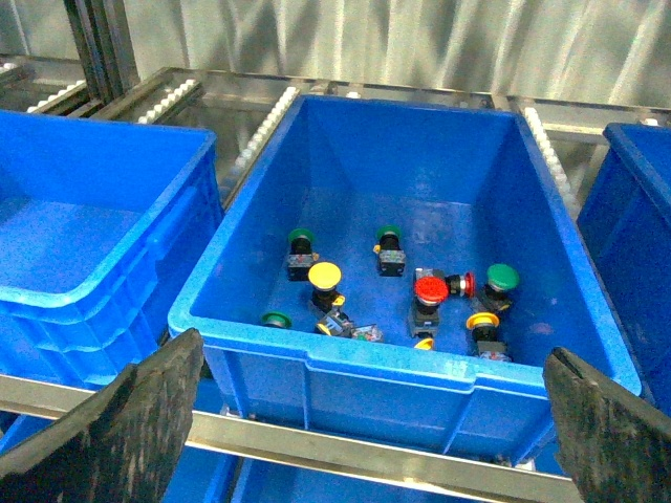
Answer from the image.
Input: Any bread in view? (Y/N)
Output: N
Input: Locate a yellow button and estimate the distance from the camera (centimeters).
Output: (324,274), 53.6 cm
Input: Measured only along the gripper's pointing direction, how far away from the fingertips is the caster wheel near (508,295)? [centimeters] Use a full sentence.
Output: I can't tell, because I don't see any caster wheel.
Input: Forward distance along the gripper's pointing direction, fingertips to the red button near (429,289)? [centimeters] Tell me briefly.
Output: About 35.2 cm.
